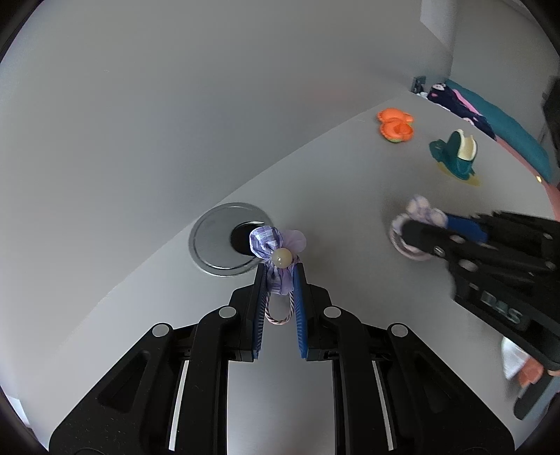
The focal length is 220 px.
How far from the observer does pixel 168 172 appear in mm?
123

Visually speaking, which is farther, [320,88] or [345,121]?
[345,121]

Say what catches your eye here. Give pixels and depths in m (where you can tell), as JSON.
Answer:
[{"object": "dark patterned cloth", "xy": [455, 102]}, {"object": "plain grey wall", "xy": [175, 88], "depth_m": 0.094}, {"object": "pale grey counter", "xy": [350, 182], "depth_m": 0.192}, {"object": "purple flower hair tie", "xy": [277, 249]}, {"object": "round metal grommet", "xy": [214, 242], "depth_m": 0.152}]

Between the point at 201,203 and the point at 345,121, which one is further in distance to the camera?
the point at 345,121

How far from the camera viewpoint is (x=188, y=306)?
0.406 ft

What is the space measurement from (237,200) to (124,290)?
0.119 m

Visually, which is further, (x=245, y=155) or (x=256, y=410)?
(x=245, y=155)

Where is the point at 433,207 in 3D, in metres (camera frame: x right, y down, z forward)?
(0.149, -0.017, 0.174)

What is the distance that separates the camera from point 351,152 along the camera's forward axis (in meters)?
0.222

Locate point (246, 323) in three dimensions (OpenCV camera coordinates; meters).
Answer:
(-0.013, 0.038, 0.077)

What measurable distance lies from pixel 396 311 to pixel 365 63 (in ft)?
0.976

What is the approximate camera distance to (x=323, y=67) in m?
0.172

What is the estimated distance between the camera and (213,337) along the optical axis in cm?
6.5

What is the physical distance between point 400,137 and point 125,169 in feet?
0.924

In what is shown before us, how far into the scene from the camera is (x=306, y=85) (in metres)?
0.172

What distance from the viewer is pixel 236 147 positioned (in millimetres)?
158

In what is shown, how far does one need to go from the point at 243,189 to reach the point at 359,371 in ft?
0.536

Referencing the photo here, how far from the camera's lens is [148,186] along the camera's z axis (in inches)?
4.57
